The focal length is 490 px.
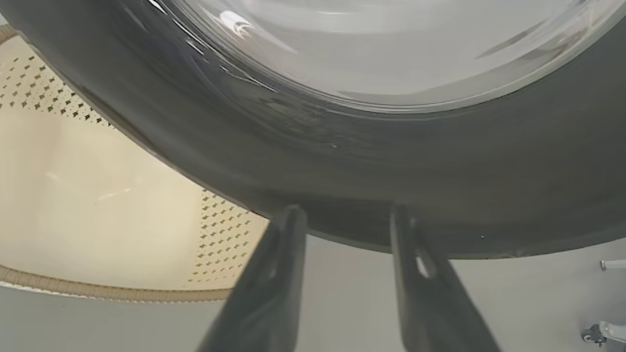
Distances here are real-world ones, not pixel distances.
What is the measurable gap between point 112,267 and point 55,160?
12.0 cm

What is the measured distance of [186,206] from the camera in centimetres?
57.5

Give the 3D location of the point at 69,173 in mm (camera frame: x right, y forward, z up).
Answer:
(-240, 508, 4)

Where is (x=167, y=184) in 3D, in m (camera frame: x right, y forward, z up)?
(-0.163, 0.571, -0.009)

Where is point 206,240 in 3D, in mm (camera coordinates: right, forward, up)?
(-114, 552, -69)

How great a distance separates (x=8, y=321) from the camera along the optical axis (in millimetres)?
432

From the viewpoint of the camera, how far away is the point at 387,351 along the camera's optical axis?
2.312 ft

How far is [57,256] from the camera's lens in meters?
0.477

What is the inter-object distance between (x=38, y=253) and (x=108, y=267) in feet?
0.208

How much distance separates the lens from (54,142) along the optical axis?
1.661ft

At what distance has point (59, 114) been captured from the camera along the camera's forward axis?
510 mm

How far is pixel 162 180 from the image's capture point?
0.570 metres

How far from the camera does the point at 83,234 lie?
499 millimetres

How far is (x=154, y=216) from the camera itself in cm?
55.1
